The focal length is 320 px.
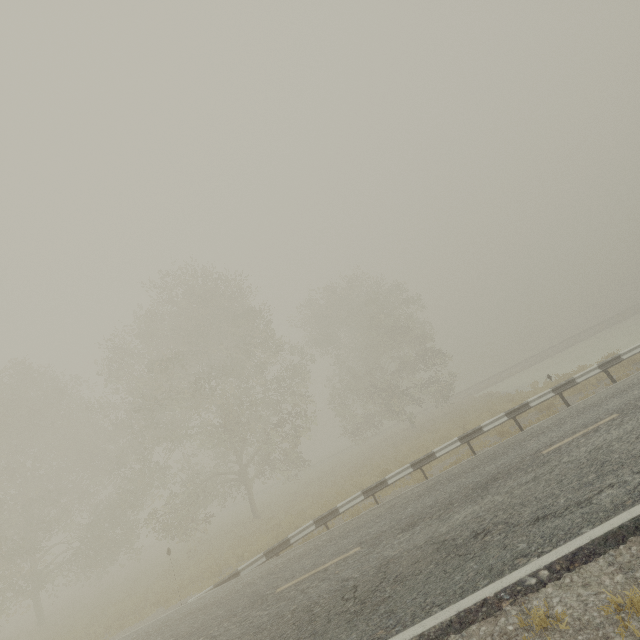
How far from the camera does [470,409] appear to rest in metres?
23.3

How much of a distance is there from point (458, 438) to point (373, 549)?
5925mm

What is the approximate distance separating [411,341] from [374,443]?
37.0ft

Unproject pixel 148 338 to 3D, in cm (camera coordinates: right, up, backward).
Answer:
(-1164, -126, -2172)

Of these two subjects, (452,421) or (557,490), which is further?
(452,421)

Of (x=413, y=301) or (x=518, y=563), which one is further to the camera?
(x=413, y=301)

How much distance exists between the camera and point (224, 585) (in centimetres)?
1066

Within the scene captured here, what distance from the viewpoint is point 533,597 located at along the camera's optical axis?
4117mm

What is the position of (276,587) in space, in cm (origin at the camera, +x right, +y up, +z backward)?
(-108, -663, -793)

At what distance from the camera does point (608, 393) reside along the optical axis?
1073cm

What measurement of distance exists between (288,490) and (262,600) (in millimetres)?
23316

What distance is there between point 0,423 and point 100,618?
1275 cm

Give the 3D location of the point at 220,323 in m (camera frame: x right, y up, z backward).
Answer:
(-7.03, -0.25, -22.62)

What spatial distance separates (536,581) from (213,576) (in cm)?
1328

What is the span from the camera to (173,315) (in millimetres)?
23875

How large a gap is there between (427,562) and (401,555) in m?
0.82

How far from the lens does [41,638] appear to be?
1686cm

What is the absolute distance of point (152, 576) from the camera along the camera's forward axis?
19797mm

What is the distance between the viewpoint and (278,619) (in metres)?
6.30

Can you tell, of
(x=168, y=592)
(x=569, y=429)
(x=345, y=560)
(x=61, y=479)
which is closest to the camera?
(x=345, y=560)

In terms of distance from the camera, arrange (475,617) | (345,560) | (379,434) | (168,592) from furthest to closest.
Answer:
(379,434), (168,592), (345,560), (475,617)

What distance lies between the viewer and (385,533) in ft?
26.0

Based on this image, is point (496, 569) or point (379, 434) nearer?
point (496, 569)
